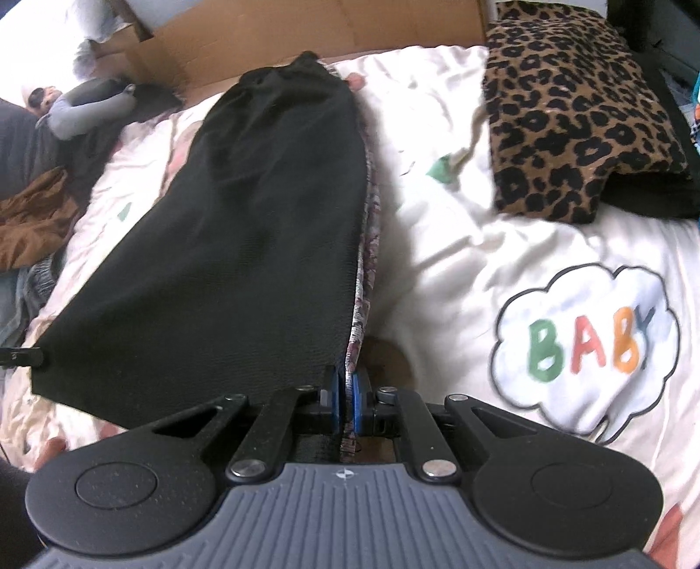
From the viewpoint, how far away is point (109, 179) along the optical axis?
21.72 inches

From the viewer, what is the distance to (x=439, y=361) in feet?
0.74

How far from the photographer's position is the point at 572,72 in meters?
0.19

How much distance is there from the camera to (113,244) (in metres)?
0.45

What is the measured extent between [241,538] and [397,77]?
0.49 metres

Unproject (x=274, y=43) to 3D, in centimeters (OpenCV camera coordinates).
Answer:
(-15.2, -53.5, 52.4)

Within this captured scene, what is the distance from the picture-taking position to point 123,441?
58mm

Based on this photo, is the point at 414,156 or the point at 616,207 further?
the point at 414,156

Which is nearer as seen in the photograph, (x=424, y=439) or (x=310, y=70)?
(x=424, y=439)

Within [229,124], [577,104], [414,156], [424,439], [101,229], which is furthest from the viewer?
[101,229]

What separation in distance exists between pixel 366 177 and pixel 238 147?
0.21 meters

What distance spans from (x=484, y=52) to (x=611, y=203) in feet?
0.97

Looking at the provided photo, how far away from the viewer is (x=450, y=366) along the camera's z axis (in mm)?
223

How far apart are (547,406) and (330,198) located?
22.9 cm

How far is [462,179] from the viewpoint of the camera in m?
0.28

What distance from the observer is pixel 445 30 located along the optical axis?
384 mm

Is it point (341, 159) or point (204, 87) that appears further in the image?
point (204, 87)

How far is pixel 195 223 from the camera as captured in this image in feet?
0.96

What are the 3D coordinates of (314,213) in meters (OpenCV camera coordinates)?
(-0.025, -0.065, 0.254)

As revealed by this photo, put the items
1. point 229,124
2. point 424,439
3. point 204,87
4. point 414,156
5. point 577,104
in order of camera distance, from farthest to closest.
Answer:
point 204,87 → point 229,124 → point 414,156 → point 577,104 → point 424,439

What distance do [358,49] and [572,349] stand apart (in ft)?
1.97

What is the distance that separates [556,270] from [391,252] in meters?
0.14

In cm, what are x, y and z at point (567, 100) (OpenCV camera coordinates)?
(19.4, -17.0, 19.4)
